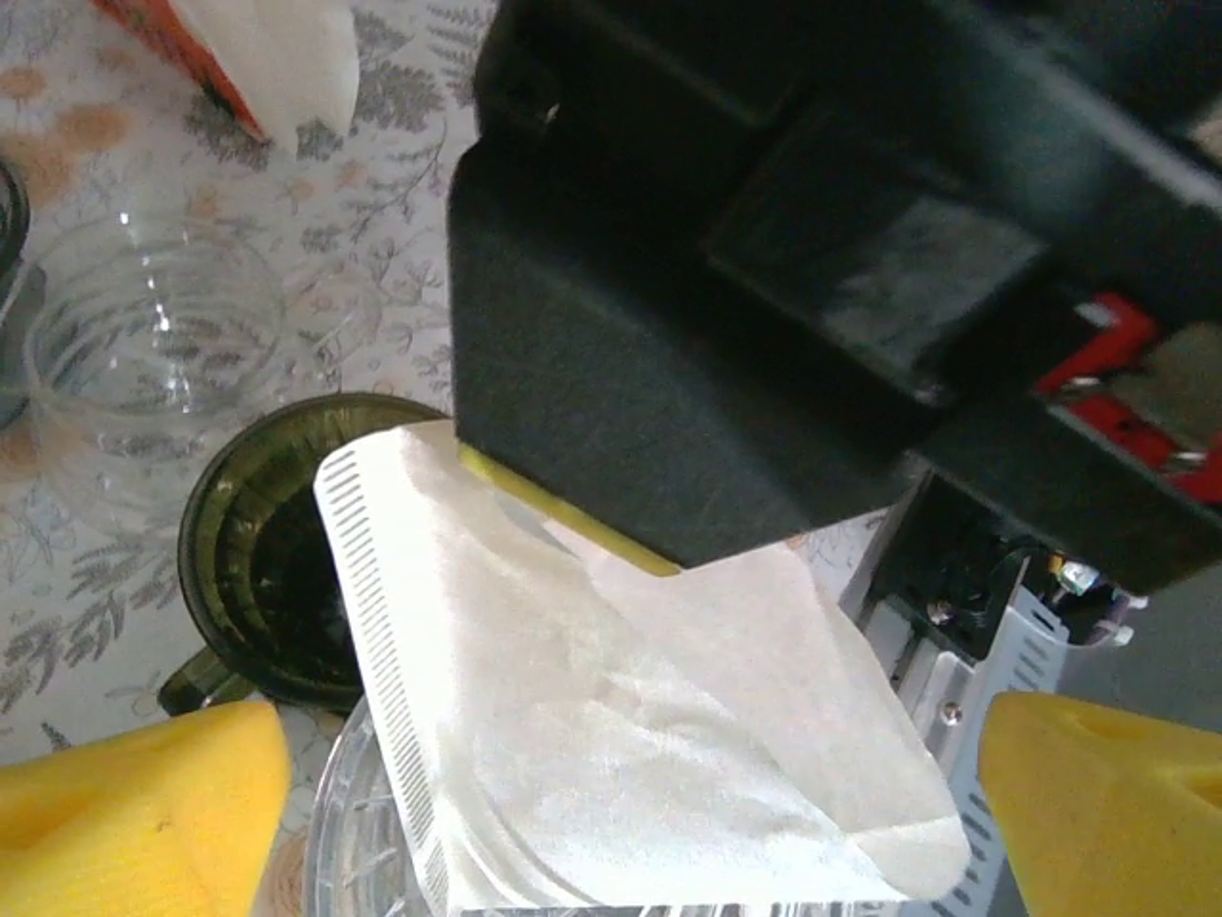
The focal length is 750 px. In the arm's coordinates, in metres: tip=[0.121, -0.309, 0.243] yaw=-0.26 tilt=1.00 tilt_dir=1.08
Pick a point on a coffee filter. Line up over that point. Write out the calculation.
Coffee filter: at (632, 747)
Spot straight below the gripper: (557, 767)
Gap right in the picture ~ 0.012 m
Gap up in the picture ~ 0.003 m
Picture right, in the arm's axes = (cos(yaw), sin(yaw)) = (cos(-0.26), sin(-0.26)) = (0.966, -0.257)
Picture up, in the arm's axes = (-sin(yaw), cos(yaw)) = (0.257, 0.966)
Move = gap right * picture right + gap up * picture up = 0.012 * (0.966, -0.257) + 0.003 * (0.257, 0.966) = (0.012, 0.000) m
Target = tip + move = (0.121, -0.309) + (0.012, 0.000) = (0.133, -0.309) m
Length of the move = sqrt(0.012**2 + 0.000**2) = 0.012 m
Already lined up (within 0.02 m)? 0.012 < 0.02, so yes
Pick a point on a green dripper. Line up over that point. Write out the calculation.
Green dripper: at (258, 554)
Spot straight below the gripper: (557, 767)
Gap right in the picture ~ -0.073 m
Gap up in the picture ~ 0.081 m
Picture right, in the arm's axes = (cos(yaw), sin(yaw)) = (cos(-0.26), sin(-0.26)) = (0.966, -0.257)
Picture up, in the arm's axes = (-sin(yaw), cos(yaw)) = (0.257, 0.966)
Move = gap right * picture right + gap up * picture up = -0.073 * (0.966, -0.257) + 0.081 * (0.257, 0.966) = (-0.050, 0.097) m
Target = tip + move = (0.121, -0.309) + (-0.050, 0.097) = (0.071, -0.212) m
Length of the move = sqrt((-0.050)**2 + 0.097**2) = 0.109 m
Already lined up (within 0.02 m)? 0.109 >= 0.02, so no
